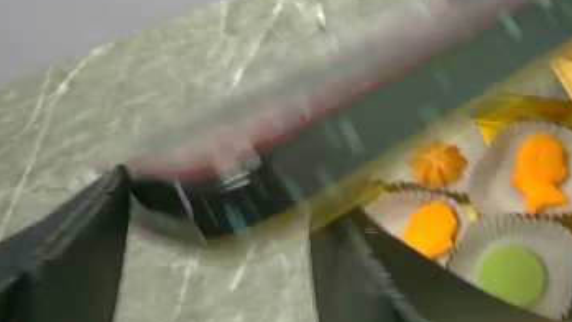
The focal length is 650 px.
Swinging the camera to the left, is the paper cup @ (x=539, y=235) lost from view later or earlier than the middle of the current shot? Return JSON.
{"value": "earlier"}

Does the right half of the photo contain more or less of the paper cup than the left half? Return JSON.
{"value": "more"}

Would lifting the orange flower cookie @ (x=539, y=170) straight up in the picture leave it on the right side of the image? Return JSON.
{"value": "yes"}

